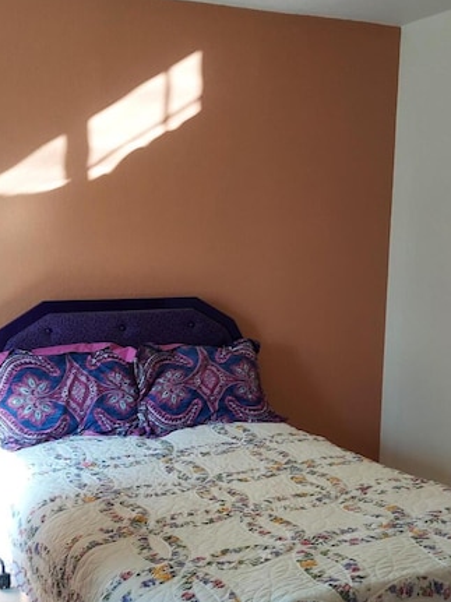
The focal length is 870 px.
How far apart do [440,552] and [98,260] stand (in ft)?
7.25

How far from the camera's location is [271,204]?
4413 mm

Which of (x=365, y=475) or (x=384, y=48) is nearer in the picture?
(x=365, y=475)

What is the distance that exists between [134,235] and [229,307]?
1.99ft

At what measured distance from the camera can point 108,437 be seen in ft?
11.8

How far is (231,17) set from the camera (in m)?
4.23

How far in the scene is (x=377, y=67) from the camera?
4.65 m

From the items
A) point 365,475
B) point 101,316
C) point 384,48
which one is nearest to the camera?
point 365,475

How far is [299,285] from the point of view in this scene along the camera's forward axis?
4.52 metres

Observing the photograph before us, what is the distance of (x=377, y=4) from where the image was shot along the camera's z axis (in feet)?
13.9

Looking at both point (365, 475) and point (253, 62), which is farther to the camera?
point (253, 62)

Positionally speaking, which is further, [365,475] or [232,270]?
[232,270]

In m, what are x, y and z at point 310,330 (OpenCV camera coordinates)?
(0.44, 0.16, 4.57)

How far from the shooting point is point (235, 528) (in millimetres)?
2576

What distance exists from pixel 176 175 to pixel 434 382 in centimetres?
167

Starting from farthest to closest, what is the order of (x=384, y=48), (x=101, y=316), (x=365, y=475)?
1. (x=384, y=48)
2. (x=101, y=316)
3. (x=365, y=475)

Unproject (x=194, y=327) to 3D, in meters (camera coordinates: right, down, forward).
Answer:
(-0.15, 0.13, 4.14)

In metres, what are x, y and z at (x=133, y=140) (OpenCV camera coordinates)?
(-0.42, -0.72, 4.06)

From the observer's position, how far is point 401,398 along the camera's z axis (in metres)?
4.73

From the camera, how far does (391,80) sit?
4.70 metres

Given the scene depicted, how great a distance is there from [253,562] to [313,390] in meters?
2.36

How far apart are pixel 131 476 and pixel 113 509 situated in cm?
37

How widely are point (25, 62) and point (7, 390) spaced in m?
1.39
